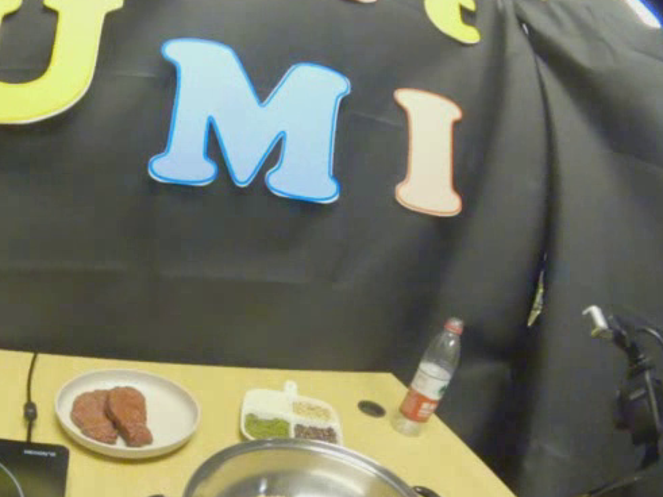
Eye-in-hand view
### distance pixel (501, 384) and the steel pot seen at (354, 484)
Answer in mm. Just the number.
851

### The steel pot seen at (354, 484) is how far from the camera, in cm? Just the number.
45.7

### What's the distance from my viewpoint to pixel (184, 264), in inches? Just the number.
28.9

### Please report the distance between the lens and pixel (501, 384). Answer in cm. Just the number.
115.4

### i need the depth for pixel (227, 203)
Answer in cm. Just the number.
74.7

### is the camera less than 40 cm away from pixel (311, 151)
no

